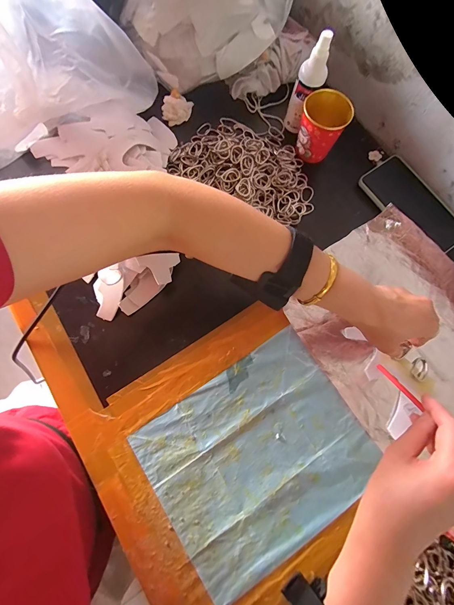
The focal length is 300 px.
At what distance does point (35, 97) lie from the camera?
0.347m

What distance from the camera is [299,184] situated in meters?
0.445

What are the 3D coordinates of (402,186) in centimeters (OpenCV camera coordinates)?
(28.1, -18.6, 47.5)

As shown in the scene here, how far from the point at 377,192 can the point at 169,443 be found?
49.5cm

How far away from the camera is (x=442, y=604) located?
1.017ft

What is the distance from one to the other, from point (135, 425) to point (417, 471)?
0.285 m

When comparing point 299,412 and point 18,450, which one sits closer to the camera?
point 18,450

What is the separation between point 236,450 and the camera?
0.351 m

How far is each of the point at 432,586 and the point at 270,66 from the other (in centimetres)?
69.9

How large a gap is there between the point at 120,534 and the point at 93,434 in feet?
0.357

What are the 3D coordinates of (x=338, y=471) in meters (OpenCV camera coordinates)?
(0.131, 0.200, 0.350)

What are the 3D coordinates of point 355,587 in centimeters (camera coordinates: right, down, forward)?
(9.9, 22.0, 22.9)

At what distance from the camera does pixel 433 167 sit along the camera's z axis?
0.437 meters

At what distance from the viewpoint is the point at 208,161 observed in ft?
1.437

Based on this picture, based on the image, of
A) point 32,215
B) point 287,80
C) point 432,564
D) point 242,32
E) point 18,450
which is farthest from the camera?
point 287,80

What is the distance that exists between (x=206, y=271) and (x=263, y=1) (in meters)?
0.383

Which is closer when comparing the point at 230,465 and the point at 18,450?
the point at 18,450

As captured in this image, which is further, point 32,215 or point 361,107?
point 361,107

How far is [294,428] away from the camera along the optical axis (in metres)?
0.362

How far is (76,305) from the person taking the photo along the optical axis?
1.262 feet

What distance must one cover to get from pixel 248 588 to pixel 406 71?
663 millimetres

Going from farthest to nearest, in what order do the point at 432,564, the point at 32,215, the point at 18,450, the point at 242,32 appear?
the point at 242,32 → the point at 432,564 → the point at 18,450 → the point at 32,215

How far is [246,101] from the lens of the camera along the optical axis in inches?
19.11
